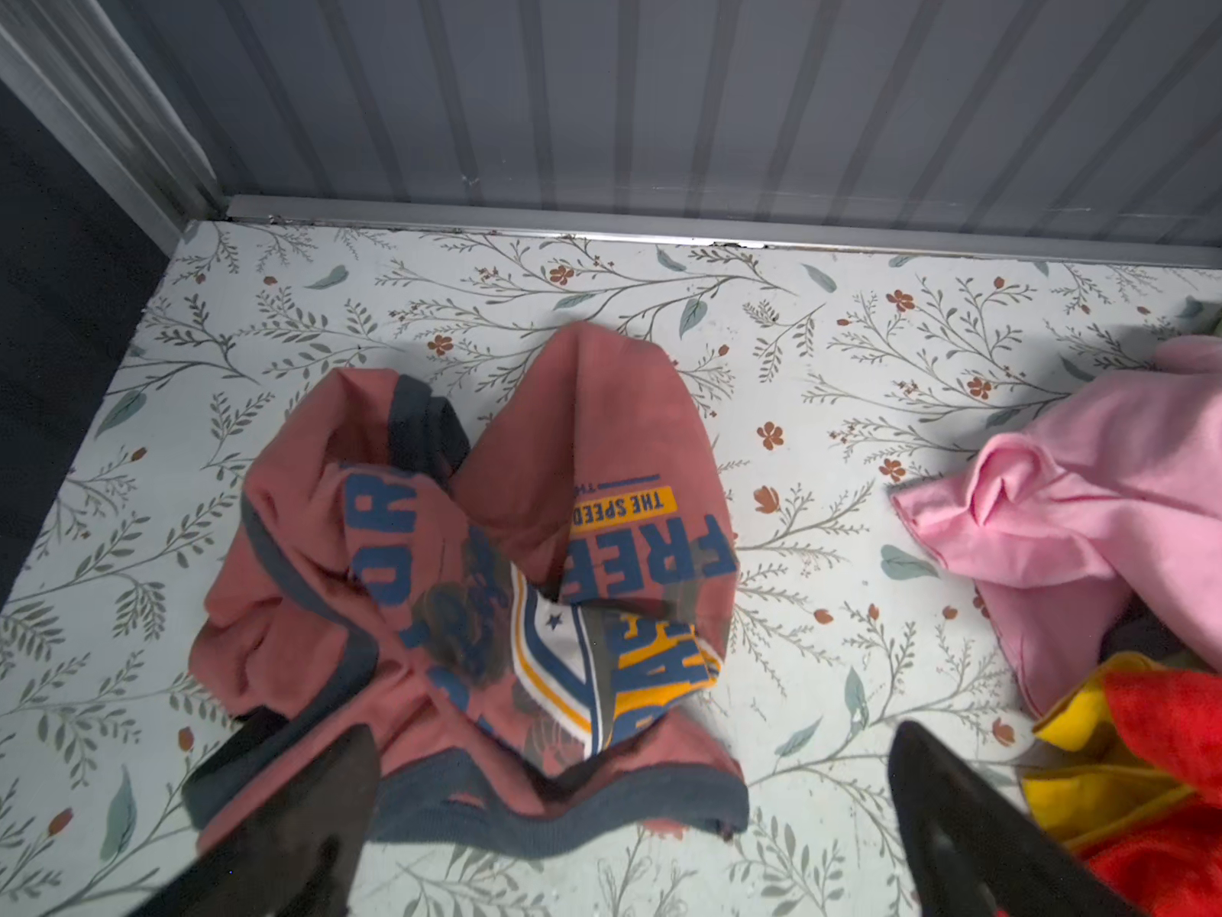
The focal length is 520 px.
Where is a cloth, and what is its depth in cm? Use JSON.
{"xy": [379, 613], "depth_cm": 19.2}
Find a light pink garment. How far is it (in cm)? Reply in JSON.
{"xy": [1183, 488], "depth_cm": 23.4}
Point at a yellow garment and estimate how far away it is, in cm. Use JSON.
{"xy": [1091, 800], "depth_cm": 22.5}
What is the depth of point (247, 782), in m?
0.181
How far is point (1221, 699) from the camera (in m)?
0.176
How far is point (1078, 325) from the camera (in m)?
0.359
